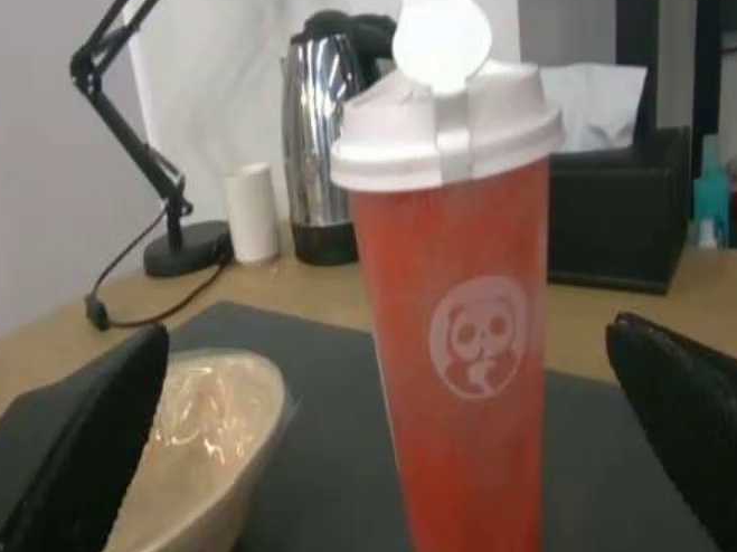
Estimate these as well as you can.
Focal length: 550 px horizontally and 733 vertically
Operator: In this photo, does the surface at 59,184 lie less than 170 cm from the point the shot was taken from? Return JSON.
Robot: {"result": true}
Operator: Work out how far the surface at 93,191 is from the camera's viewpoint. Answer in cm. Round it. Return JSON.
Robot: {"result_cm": 116}
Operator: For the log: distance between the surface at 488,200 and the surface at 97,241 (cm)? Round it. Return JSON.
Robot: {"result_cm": 119}
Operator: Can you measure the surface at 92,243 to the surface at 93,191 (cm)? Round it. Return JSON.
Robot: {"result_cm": 9}
